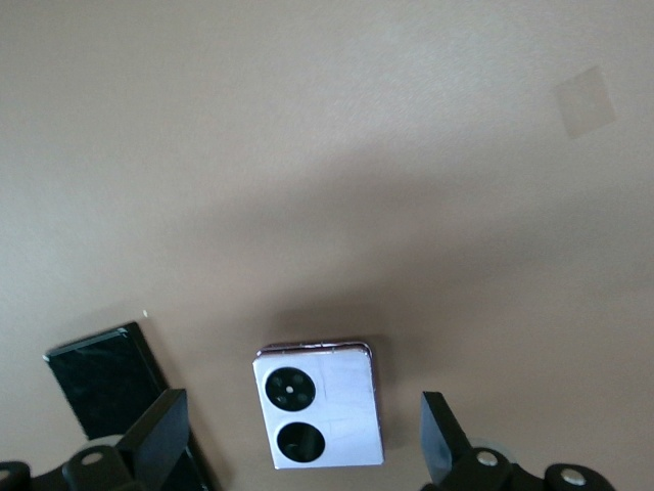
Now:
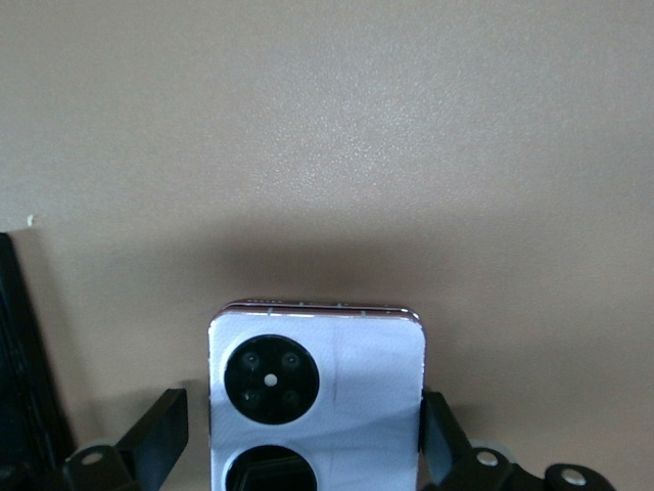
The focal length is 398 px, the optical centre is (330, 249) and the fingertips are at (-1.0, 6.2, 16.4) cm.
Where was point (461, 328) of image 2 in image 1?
[396, 348]
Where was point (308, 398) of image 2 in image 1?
[310, 396]
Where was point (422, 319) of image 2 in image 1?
[372, 346]
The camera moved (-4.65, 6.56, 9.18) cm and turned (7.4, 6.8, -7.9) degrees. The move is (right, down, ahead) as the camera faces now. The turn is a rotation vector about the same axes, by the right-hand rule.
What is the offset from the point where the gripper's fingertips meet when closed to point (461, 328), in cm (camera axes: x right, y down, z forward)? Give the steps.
Match in image 1: (396, 348)
Lens distortion: small
With the camera's turn undone = (396, 348) rotated by (-7.4, -6.8, 7.9) degrees = (332, 408)
Parallax in x = 332 − 461 = -129 px
Pixels from centre = 332 − 330 = 2 px
Depth = (focal length × move right − pixels from centre × move ahead) / parallax = (398 × (-4.65) − 2 × 9.18) / (-129) = (-1850.7 − 18.36) / (-129) = -1869.06 / (-129) = 14.5 cm
Right of the camera = (x − centre x) × depth / focal length = (461 − 330) × 14.5 / 398 = 4.8 cm
Down from the camera = (y − centre y) × depth / focal length = (328 − 249) × 14.5 / 398 = 2.9 cm
Offset = (right, down, depth) − fingertips = (4.8, 2.9, 14.5) − (-1.0, 6.2, 16.4) = (5.8, -3.3, -1.9) cm
Is that point where the fingertips would close? no
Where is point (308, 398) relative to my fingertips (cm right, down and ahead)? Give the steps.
Match in image 1: (310, 396)
Lens distortion: small
With the camera's turn undone = (310, 396) rotated by (-7.4, -6.8, 7.9) degrees = (234, 453)
Parallax in x = 234 − 308 = -74 px
Pixels from centre = 234 − 330 = -96 px
Depth = (focal length × move right − pixels from centre × move ahead) / parallax = (398 × (-4.65) − (-96) × 9.18) / (-74) = (-1850.7 − (-881.28)) / (-74) = -969.42 / (-74) = 13.1 cm
Right of the camera = (x − centre x) × depth / focal length = (308 − 330) × 13.1 / 398 = -0.7 cm
Down from the camera = (y − centre y) × depth / focal length = (398 − 249) × 13.1 / 398 = 4.9 cm
Offset = (right, down, depth) − fingertips = (-0.7, 4.9, 13.1) − (-1.0, 6.2, 16.4) = (0.3, -1.3, -3.3) cm
Is that point where the fingertips would close? maybe
